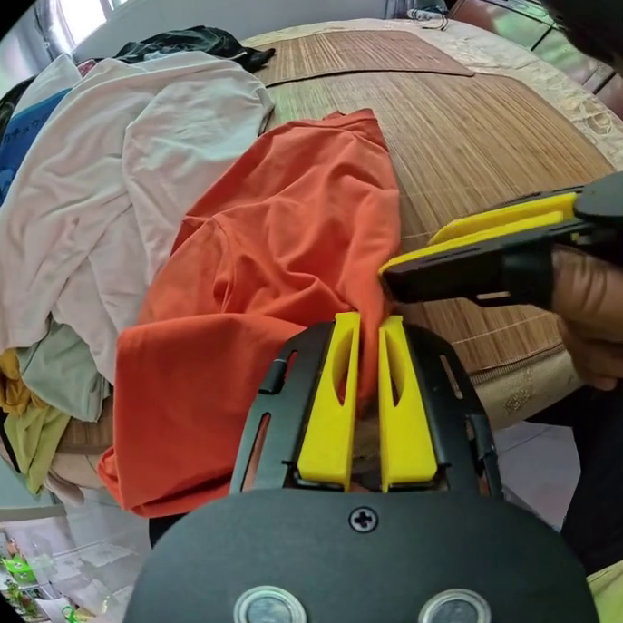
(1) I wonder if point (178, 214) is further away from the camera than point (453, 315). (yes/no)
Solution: Yes
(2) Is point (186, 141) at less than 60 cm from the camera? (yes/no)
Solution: Yes
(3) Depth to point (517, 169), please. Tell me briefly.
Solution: Along the camera's viewing axis, point (517, 169) is 30.2 cm out.
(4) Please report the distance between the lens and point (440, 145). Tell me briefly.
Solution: The depth at point (440, 145) is 34.7 cm.
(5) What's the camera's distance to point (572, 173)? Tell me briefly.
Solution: The z-distance from the camera to point (572, 173) is 28.2 cm.
